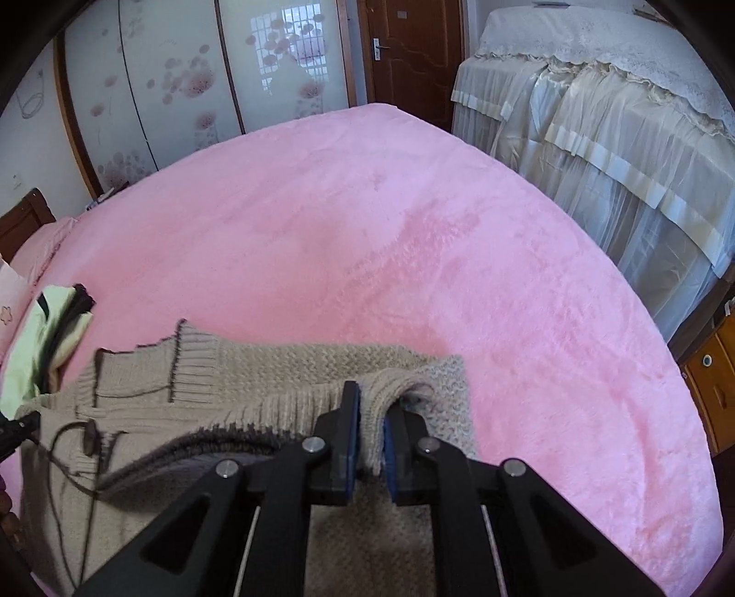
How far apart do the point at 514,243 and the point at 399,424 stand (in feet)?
0.83

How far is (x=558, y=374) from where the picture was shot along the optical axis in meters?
0.17

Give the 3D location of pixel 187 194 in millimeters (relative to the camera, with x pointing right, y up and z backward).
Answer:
(-438, 294, -526)

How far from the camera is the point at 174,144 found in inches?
49.56

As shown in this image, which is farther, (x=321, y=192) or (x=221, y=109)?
(x=221, y=109)

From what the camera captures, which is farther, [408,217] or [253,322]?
[408,217]

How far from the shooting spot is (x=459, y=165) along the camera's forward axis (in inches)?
15.90

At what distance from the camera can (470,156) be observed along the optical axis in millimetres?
429

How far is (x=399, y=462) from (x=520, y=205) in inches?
14.04

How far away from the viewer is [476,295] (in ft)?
0.75

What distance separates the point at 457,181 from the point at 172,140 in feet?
6.31

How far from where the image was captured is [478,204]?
1.042 feet

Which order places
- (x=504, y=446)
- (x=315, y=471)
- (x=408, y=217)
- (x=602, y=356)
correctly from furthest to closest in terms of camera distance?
(x=408, y=217) → (x=602, y=356) → (x=504, y=446) → (x=315, y=471)

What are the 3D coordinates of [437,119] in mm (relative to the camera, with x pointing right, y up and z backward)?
(612, 1780, -2032)

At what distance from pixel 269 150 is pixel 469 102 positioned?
107.4 centimetres

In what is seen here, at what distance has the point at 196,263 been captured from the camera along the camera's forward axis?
316mm

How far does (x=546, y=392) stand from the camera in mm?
166
